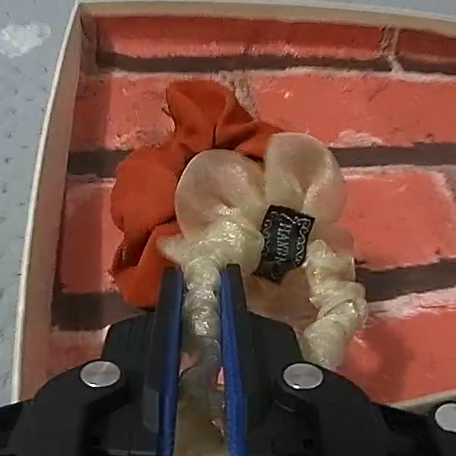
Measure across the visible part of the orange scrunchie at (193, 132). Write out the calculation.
Physical span ≈ 9.0 cm
Edges: (109, 265), (235, 94)
Span in pixels = √((235 − 109)² + (265 − 94)²) = 212 px
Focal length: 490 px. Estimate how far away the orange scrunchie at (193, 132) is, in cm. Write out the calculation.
Depth = focal length × physical span ÷ span in pixels = 490 × 9.0 ÷ 212 = 20.8 cm
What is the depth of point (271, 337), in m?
0.09
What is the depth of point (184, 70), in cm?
29.0
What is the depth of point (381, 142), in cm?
26.1
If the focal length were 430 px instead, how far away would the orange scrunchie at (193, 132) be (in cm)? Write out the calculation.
Depth = focal length × physical span ÷ span in pixels = 430 × 9.0 ÷ 212 = 18.3 cm
